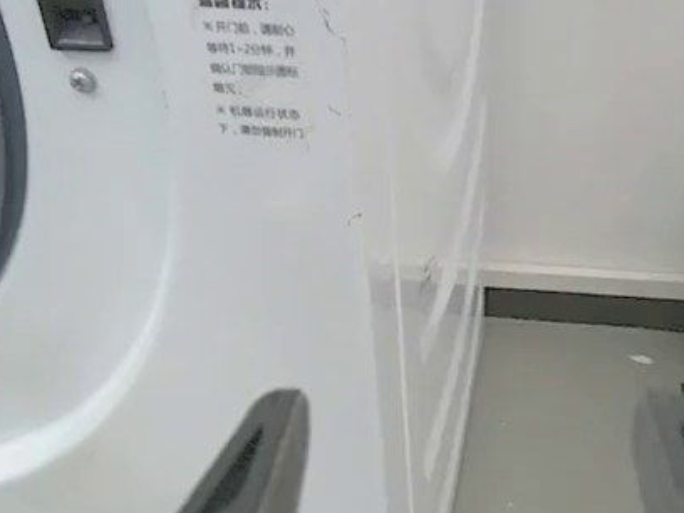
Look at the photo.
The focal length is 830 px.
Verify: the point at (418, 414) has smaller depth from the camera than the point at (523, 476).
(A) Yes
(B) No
(A)
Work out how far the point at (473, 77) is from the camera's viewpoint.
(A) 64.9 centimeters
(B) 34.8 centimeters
(A)
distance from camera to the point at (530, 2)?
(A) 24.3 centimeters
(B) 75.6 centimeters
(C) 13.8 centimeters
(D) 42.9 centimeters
(B)
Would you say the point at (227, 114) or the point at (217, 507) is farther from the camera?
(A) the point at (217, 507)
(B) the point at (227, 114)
(B)
